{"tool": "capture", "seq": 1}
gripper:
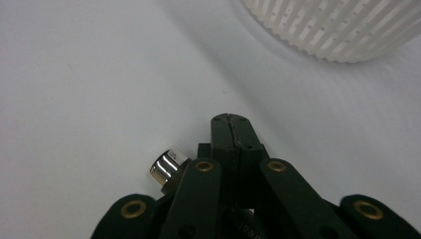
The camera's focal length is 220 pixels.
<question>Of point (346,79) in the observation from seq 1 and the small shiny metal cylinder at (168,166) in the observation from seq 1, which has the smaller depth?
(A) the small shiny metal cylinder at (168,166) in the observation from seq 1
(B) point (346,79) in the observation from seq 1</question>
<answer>A</answer>
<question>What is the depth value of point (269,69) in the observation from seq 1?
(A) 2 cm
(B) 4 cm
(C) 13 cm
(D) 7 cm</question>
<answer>C</answer>
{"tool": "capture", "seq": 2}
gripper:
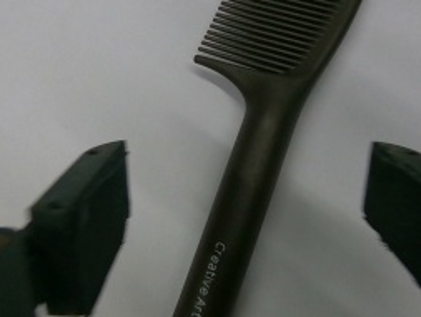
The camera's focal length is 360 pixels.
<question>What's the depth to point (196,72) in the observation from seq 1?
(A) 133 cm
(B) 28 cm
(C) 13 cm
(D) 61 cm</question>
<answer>C</answer>
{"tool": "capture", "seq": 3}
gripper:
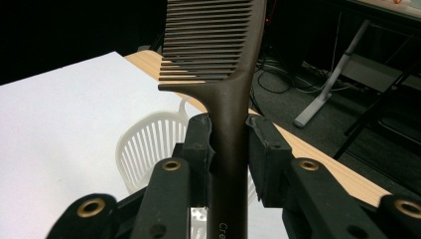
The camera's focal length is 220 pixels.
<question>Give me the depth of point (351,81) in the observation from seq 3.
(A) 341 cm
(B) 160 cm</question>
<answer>B</answer>
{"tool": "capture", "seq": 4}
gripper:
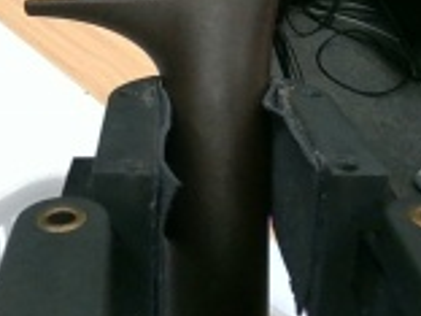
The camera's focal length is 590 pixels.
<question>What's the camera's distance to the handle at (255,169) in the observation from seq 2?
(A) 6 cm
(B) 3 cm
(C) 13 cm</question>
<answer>C</answer>
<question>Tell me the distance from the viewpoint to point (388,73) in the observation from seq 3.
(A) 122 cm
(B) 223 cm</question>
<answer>A</answer>
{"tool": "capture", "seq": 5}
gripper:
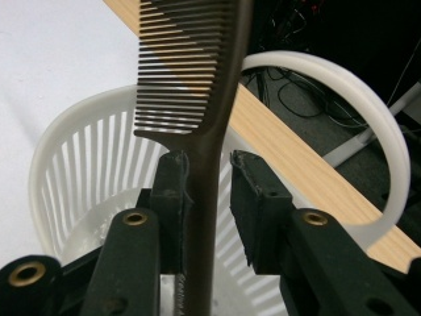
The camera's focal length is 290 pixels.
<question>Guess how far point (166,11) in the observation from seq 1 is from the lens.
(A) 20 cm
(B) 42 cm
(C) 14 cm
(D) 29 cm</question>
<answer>C</answer>
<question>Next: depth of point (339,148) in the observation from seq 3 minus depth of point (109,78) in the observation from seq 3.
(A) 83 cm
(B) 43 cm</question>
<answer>A</answer>
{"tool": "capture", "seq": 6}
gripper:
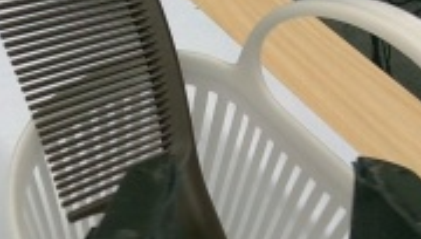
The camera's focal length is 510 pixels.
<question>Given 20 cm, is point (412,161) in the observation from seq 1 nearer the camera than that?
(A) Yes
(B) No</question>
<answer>A</answer>
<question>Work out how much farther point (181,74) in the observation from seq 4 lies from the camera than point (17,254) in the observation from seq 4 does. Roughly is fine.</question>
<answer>3 cm</answer>
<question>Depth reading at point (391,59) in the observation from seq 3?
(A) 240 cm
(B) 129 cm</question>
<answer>B</answer>
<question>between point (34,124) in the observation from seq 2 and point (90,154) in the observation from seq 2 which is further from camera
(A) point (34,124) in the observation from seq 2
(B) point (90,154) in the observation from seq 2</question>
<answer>A</answer>
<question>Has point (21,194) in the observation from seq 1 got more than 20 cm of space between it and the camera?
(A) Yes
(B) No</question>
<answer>B</answer>
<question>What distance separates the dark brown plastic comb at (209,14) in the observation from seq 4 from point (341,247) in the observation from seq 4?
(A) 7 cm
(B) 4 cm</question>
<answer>B</answer>
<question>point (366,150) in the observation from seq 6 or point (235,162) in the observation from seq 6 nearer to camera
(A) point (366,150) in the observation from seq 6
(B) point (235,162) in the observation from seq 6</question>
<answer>B</answer>
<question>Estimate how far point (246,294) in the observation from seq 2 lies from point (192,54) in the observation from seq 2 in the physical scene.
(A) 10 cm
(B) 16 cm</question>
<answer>A</answer>
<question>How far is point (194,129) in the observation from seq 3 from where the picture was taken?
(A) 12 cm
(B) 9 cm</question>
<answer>B</answer>
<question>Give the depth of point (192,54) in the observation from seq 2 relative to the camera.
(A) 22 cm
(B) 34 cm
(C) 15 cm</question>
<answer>C</answer>
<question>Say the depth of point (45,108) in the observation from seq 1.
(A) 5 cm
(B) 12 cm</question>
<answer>B</answer>
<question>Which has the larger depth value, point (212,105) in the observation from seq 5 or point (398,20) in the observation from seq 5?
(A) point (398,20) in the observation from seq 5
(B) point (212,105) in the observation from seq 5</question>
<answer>A</answer>
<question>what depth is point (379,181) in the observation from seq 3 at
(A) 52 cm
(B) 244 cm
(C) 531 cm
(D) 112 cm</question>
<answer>D</answer>
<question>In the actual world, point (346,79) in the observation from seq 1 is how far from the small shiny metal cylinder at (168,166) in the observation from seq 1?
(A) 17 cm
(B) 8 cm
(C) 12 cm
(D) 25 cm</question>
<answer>C</answer>
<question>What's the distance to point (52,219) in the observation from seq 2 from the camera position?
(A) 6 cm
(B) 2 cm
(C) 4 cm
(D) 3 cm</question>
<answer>A</answer>
